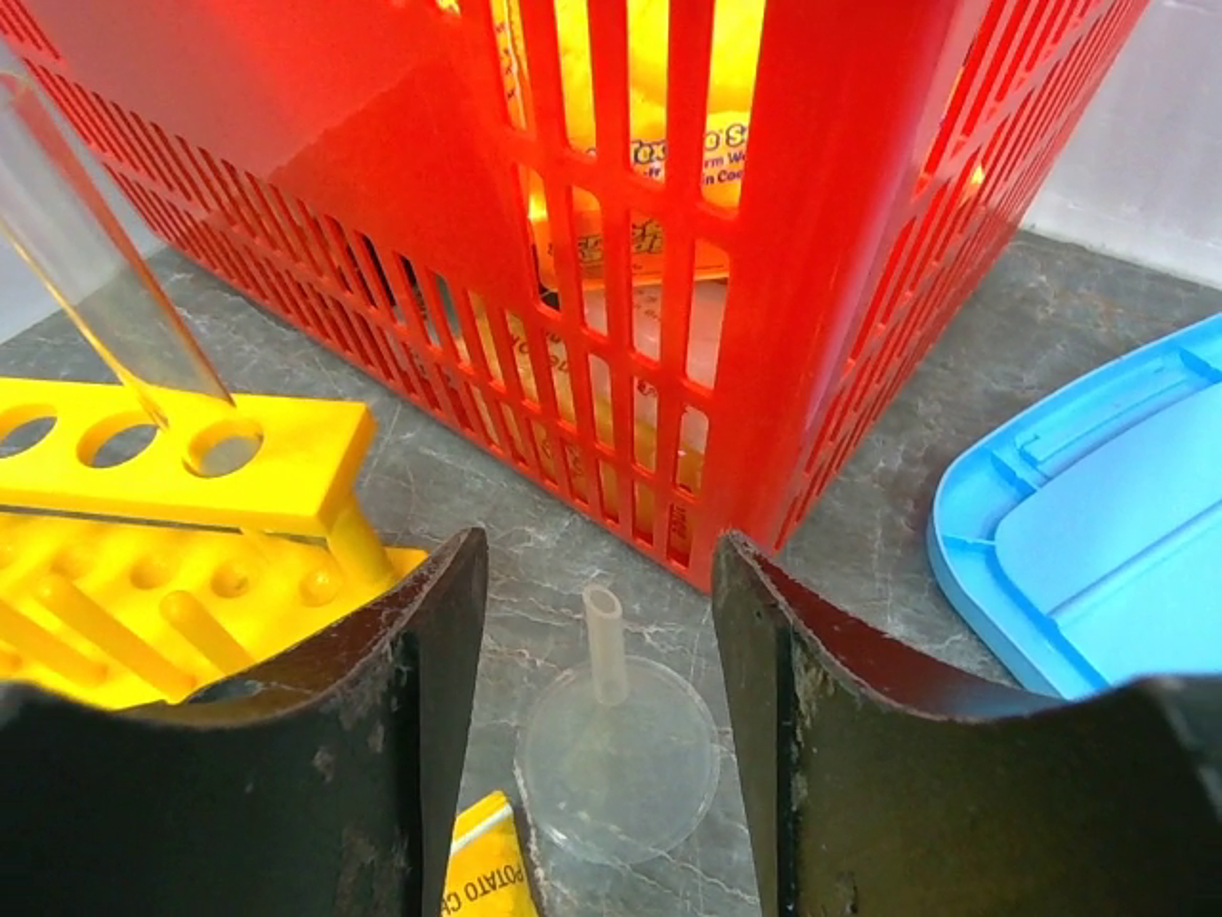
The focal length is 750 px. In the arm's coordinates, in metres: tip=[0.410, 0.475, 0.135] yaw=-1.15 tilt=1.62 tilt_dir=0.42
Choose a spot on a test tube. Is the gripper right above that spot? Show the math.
Test tube: pixel (58, 220)
Where the gripper would land: (613, 760)
Error right in the picture ≈ -0.097 m
Error up in the picture ≈ 0.039 m
Picture right, in the arm's axes = (cos(yaw), sin(yaw)) = (cos(-1.15), sin(-1.15)) = (0.408, -0.913)
Picture up, in the arm's axes = (-sin(yaw), cos(yaw)) = (0.913, 0.408)
Move = error right · picture right + error up · picture up = -0.097 · (0.408, -0.913) + 0.039 · (0.913, 0.408) = (-0.004, 0.104) m
Target = tip + move = (0.410, 0.475) + (-0.004, 0.104) = (0.406, 0.579) m
Length of the move = √((-0.004)² + 0.104²) = 0.104 m
Lined up (within 0.02 m)? 0.104 ≥ 0.02, so no
